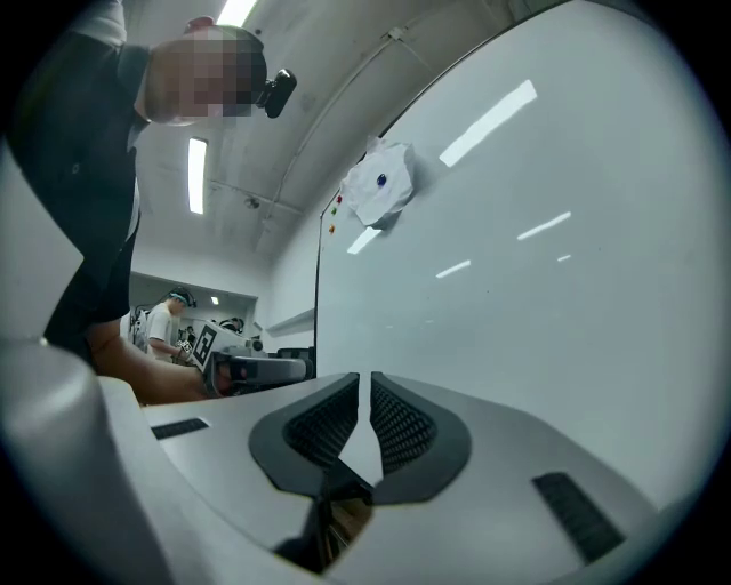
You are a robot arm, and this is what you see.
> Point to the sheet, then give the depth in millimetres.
(380, 184), 385 mm
